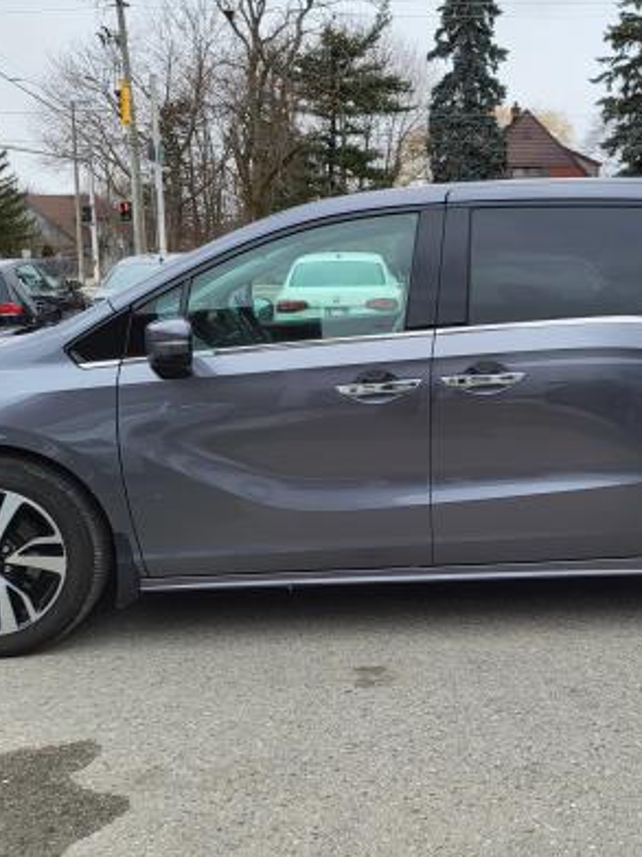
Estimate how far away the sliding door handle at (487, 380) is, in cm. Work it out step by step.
Endpoints: (439, 380), (524, 376)
True span ≈ 29.8 cm
Span in pixels = √((524 − 439)² + (380 − 376)²) = 85 px
Focal length ≈ 1050 px
Depth = focal length × true span ÷ span in pixels = 1050 × 29.8 ÷ 85 = 368.1 cm
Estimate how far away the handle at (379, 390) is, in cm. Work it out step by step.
Endpoints: (336, 390), (422, 384)
True span ≈ 30.5 cm
Span in pixels = √((422 − 336)² + (390 − 384)²) = 86 px
Depth = focal length × true span ÷ span in pixels = 1050 × 30.5 ÷ 86 = 372.4 cm
